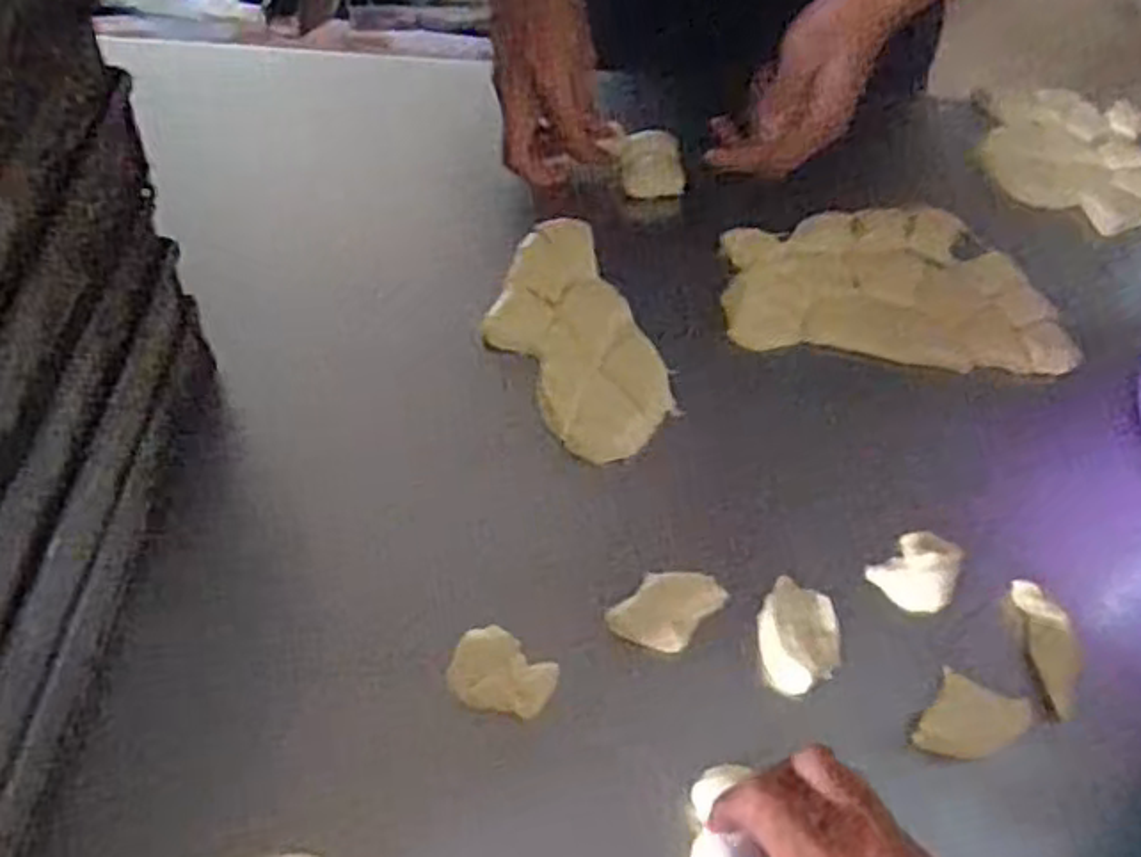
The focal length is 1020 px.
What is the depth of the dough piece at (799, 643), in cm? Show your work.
Edge pixels: (789, 576), (789, 697)
Physical size ≈ 6.5 cm
Apparent size = 697 - 576 = 121 px
Depth = focal length × physical size / apparent size = 1020 × 6.5 / 121 = 54.8 cm
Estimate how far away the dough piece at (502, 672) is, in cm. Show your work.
Edge pixels: (455, 647), (546, 705)
Physical size ≈ 5.6 cm
Apparent size = √((546 - 455)² + (705 - 647)²) = 108 px
Depth = focal length × physical size / apparent size = 1020 × 5.6 / 108 = 52.9 cm
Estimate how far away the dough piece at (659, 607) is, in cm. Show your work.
Edge pixels: (633, 644), (703, 573)
Physical size ≈ 5.4 cm
Apparent size = √((703 - 633)² + (644 - 573)²) = 100 px
Depth = focal length × physical size / apparent size = 1020 × 5.4 / 100 = 55.1 cm
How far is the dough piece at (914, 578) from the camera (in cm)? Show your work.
Edge pixels: (951, 542), (894, 605)
Physical size ≈ 4.8 cm
Apparent size = √((951 - 894)² + (605 - 542)²) = 85 px
Depth = focal length × physical size / apparent size = 1020 × 4.8 / 85 = 57.6 cm
